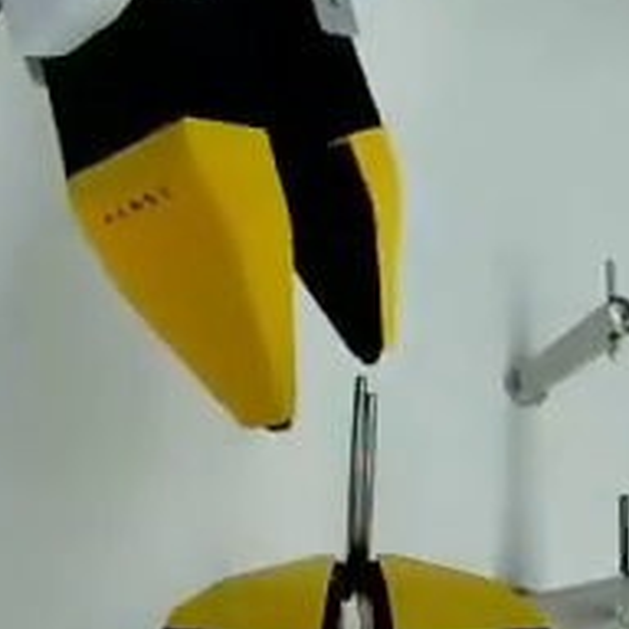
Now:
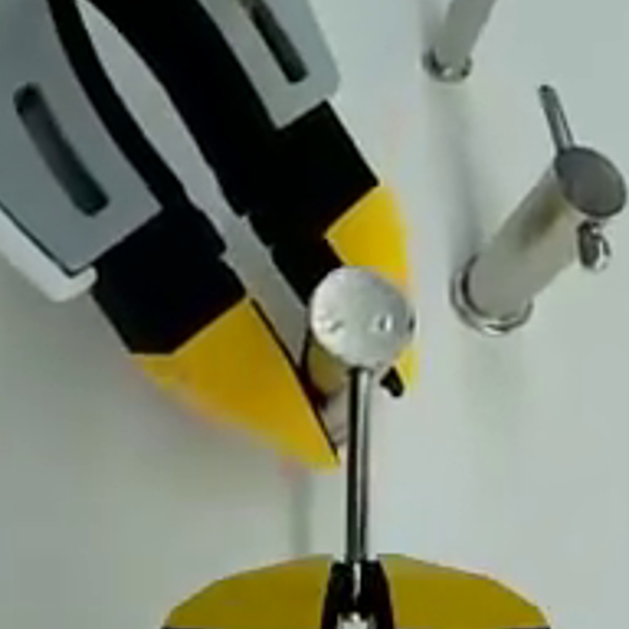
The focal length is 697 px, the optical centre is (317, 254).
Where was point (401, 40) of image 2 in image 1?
[489, 352]
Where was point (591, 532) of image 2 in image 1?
out of view
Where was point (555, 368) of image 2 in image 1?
out of view
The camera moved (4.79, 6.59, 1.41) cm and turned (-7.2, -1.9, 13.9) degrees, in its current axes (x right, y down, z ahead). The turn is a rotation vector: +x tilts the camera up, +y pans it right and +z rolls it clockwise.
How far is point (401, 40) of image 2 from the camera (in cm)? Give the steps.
Match in image 1: (489, 352)
Lens distortion: too large to triangulate
Depth by eye ≈ 24.9 cm
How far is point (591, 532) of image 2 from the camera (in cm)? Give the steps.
Match in image 1: out of view, so can't triangulate
Depth by eye ≈ 17.5 cm
